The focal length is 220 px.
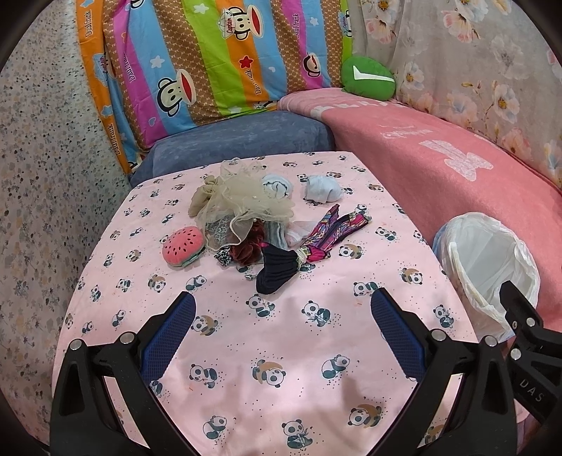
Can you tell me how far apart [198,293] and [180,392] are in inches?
5.64

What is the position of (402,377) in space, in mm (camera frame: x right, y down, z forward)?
(134, 167, 170)

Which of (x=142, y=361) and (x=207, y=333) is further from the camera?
(x=207, y=333)

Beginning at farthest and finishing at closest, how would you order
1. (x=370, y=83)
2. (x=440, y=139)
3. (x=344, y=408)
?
(x=370, y=83) > (x=440, y=139) > (x=344, y=408)

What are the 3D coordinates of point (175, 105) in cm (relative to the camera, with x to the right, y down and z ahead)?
(-48.8, -56.1, 78.9)

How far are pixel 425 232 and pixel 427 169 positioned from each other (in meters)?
0.175

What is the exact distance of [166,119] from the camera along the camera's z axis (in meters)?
0.807

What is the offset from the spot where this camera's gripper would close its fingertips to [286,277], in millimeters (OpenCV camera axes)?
(6, 27, 134)

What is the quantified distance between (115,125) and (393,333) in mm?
1078

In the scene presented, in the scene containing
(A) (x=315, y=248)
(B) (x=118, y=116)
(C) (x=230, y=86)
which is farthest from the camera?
(C) (x=230, y=86)

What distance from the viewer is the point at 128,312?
25.2cm

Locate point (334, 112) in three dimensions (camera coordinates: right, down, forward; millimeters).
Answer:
(217, -471, 776)

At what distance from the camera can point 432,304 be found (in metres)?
0.229

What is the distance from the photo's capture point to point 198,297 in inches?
10.80

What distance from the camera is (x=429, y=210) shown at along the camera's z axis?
48.6cm

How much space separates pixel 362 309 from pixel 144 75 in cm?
107.8

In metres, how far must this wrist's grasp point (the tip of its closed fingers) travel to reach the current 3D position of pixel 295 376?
0.139

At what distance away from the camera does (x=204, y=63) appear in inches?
28.21

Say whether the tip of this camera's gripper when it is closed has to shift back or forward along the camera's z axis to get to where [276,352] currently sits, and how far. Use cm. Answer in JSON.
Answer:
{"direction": "forward", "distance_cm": 8.4}

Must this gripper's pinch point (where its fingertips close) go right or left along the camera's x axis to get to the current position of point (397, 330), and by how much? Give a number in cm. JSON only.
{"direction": "right", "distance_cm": 5.1}

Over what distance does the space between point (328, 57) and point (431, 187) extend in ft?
3.414

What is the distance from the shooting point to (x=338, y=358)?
0.202m

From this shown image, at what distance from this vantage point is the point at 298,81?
3.288 feet

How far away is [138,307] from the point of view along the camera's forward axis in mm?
259

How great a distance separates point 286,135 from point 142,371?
2.778 ft

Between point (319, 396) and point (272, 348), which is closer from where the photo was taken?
point (319, 396)

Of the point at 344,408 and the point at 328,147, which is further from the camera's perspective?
the point at 328,147
